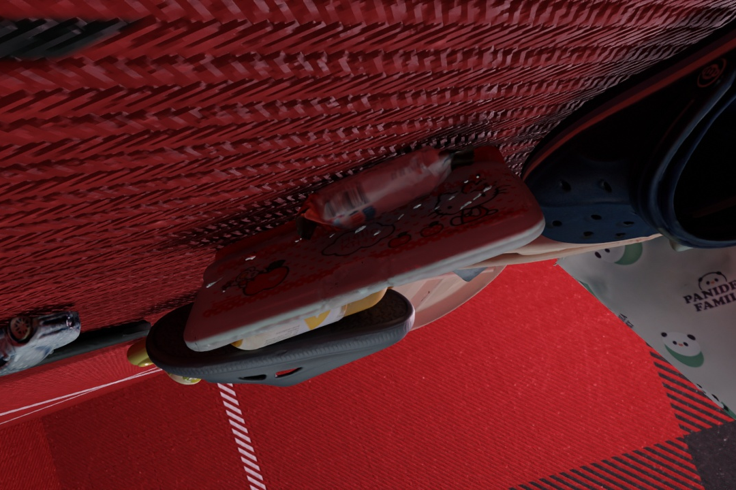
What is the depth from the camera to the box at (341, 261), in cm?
38.2
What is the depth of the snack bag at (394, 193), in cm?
33.4
